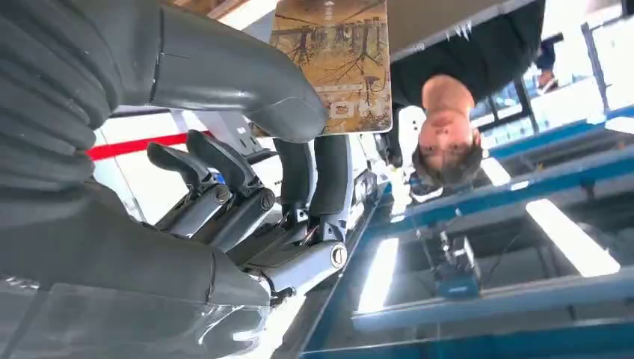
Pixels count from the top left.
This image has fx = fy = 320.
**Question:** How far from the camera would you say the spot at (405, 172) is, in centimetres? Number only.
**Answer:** 244

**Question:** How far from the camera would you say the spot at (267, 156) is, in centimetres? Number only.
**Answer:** 179

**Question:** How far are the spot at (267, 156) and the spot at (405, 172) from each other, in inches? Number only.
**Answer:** 45

